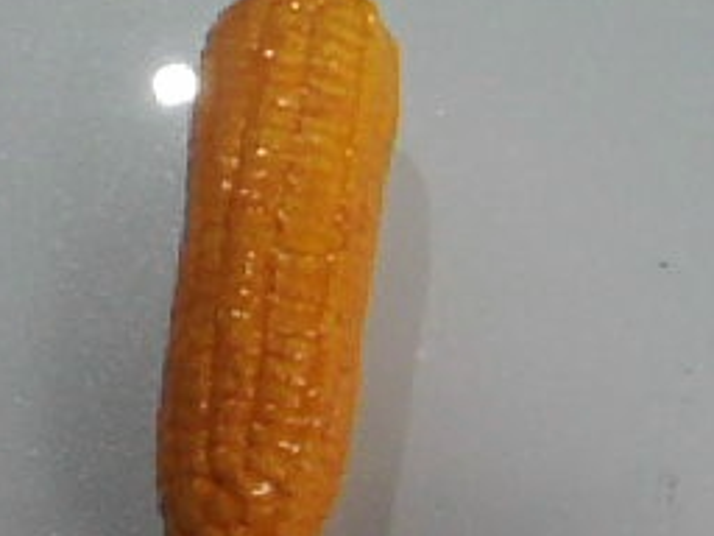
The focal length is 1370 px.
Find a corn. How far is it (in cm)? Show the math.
Location: (297, 107)
Opposite edges: (179, 282), (367, 309)
Apparent size = √((367 - 179)² + (309 - 282)²) = 190 px
True size ≈ 3.9 cm
Distance = focal length · true size / apparent size = 1370 · 3.9 / 190 = 28.1 cm
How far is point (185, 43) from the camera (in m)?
0.34
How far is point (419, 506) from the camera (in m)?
0.30
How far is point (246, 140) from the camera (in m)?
0.28
